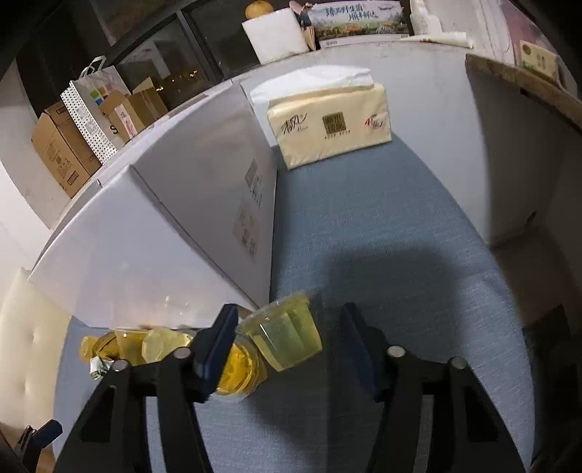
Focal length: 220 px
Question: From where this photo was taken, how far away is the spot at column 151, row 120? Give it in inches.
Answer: The spot at column 151, row 120 sits about 24.6in away.

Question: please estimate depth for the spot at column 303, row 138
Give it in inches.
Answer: It's roughly 8.7in from the lens.

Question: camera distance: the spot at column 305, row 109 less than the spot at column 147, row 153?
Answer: No.

